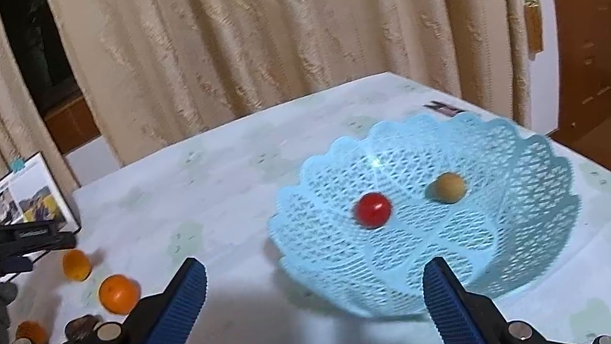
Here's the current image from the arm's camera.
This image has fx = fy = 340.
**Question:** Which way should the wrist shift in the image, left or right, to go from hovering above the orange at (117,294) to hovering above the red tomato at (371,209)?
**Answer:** right

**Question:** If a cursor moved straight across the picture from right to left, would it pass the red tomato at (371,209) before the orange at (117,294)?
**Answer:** yes

